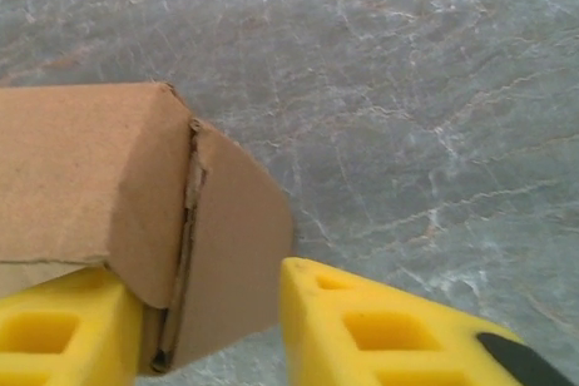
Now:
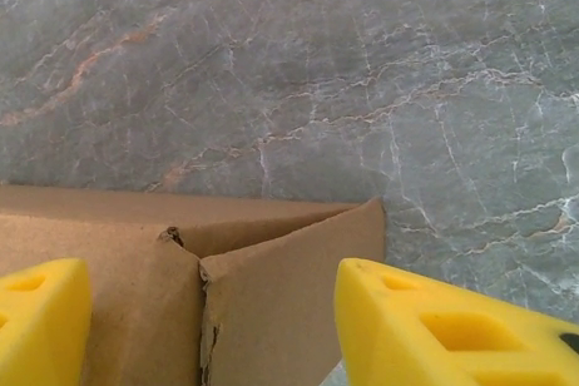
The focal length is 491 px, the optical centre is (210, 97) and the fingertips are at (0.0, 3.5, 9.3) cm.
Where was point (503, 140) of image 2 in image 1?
[385, 163]
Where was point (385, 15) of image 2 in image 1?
[293, 60]
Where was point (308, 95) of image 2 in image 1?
[222, 122]
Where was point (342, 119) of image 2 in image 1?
[251, 143]
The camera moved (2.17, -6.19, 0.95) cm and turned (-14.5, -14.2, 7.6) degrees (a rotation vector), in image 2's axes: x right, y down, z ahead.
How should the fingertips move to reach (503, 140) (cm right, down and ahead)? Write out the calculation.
Same point in image 1: (385, 163)
Lens distortion: small
Without the rotation = (385, 163) rotated by (14.5, 14.2, -7.6) degrees = (540, 2)
Shift in y = 2 − 140 = -138 px
Pixels from centre = 2 − 97 = -95 px
Depth = (focal length × move down − pixels from centre × move ahead) ÷ shift = (491 × (-6.19) − (-95) × 0.95) ÷ (-138) = (-3039.29 − (-90.25)) ÷ (-138) = -2949.04 ÷ (-138) = 21.4 cm
Right of the camera = (x − centre x) × depth ÷ focal length = (503 − 210) × 21.4 ÷ 491 = 12.8 cm
Down from the camera = (y − centre y) × depth ÷ focal length = (140 − 97) × 21.4 ÷ 491 = 1.9 cm
Offset = (right, down, depth) − fingertips = (12.8, 1.9, 21.4) − (0.0, 3.5, 9.3) = (12.8, -1.6, 12.1) cm
Between the fingers? no
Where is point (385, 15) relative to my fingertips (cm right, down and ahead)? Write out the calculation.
Same point in image 1: (293, 60)
Lens distortion: small
Without the rotation = (293, 60) rotated by (14.5, 14.2, -7.6) degrees = (420, -100)
Shift in y = -100 − 15 = -115 px
Pixels from centre = -100 − 97 = -197 px
Depth = (focal length × move down − pixels from centre × move ahead) ÷ shift = (491 × (-6.19) − (-197) × 0.95) ÷ (-115) = (-3039.29 − (-187.15)) ÷ (-115) = -2852.14 ÷ (-115) = 24.8 cm
Right of the camera = (x − centre x) × depth ÷ focal length = (385 − 210) × 24.8 ÷ 491 = 8.8 cm
Down from the camera = (y − centre y) × depth ÷ focal length = (15 − 97) × 24.8 ÷ 491 = -4.1 cm
Offset = (right, down, depth) − fingertips = (8.8, -4.1, 24.8) − (0.0, 3.5, 9.3) = (8.8, -7.6, 15.5) cm
Between the fingers? no
